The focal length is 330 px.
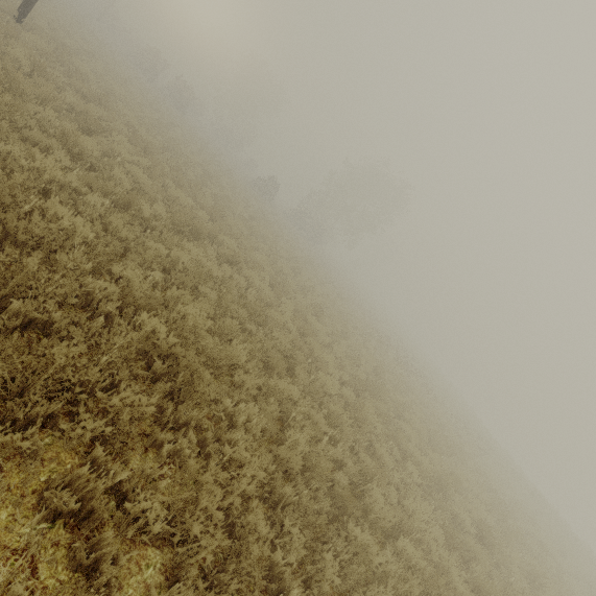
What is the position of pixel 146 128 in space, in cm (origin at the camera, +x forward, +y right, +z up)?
(1481, -672, 754)

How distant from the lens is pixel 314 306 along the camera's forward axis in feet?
46.6

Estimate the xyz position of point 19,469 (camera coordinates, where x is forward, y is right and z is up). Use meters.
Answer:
(2.78, -2.26, -1.39)

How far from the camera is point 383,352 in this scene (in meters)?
19.4

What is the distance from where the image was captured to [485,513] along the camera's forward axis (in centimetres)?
1007

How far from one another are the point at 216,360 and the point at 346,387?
577cm

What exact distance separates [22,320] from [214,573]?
10.5 feet

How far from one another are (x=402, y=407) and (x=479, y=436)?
44.9 feet

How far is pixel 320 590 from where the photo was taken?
3.90 m

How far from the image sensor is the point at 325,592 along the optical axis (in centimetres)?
387

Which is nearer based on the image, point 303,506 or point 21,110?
point 303,506

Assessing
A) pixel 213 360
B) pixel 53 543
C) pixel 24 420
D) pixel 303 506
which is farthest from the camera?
pixel 213 360

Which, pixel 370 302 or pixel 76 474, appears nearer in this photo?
pixel 76 474

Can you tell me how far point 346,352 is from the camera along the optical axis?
13271 mm

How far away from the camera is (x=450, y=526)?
25.9 feet

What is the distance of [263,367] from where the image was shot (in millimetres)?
7398

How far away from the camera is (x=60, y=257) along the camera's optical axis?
158 inches

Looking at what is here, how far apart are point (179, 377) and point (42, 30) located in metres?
18.1

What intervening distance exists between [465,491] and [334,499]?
888 cm

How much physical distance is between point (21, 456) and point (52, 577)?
958 mm

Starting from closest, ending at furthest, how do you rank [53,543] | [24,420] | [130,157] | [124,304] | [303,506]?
[53,543] < [24,420] < [303,506] < [124,304] < [130,157]

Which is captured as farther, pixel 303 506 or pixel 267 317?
pixel 267 317
